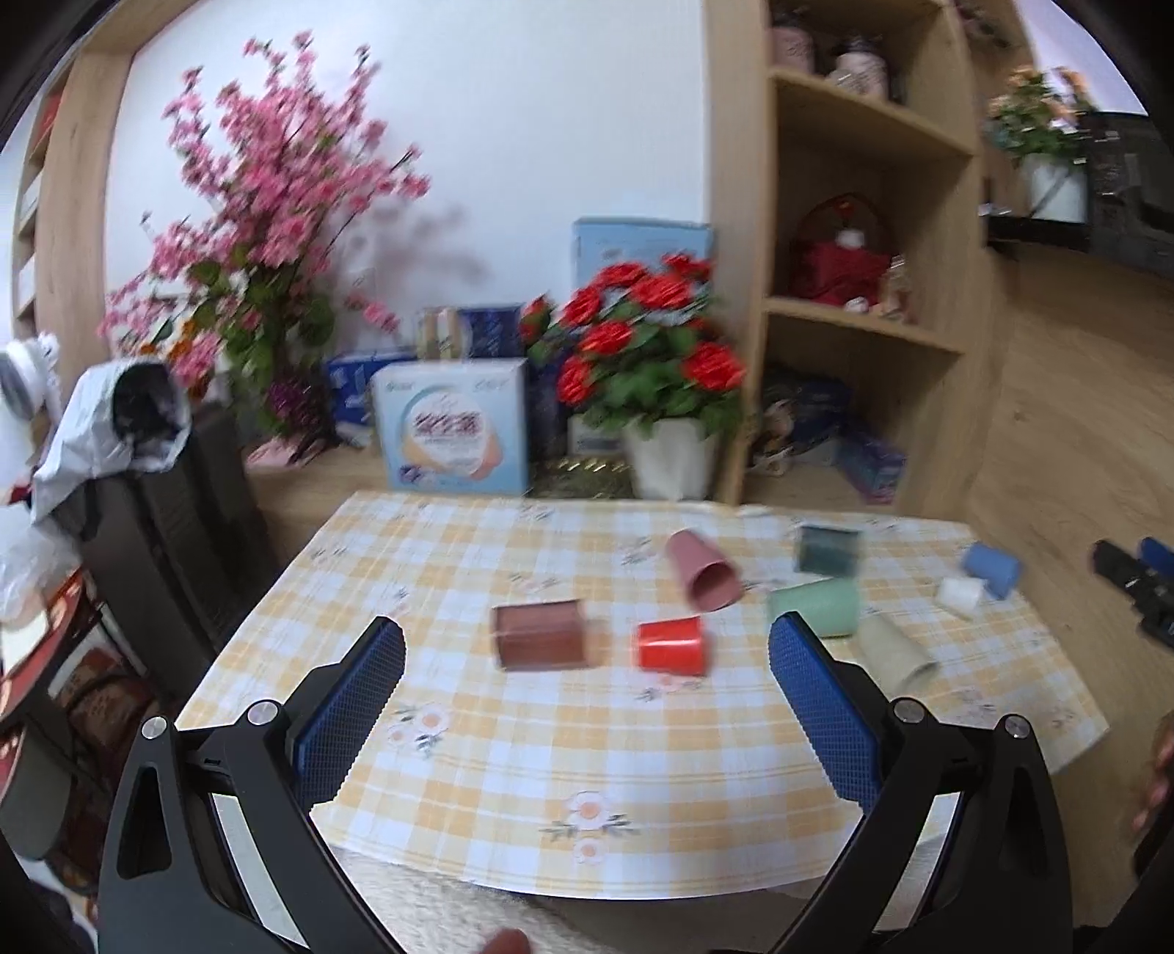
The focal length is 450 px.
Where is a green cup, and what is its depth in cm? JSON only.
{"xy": [829, 604], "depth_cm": 45.1}
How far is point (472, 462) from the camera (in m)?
0.82
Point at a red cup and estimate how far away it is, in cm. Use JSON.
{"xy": [670, 643], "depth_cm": 42.0}
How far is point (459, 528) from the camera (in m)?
0.69
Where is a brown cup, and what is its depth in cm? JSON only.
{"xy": [711, 581], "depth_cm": 55.9}
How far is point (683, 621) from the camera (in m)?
0.44
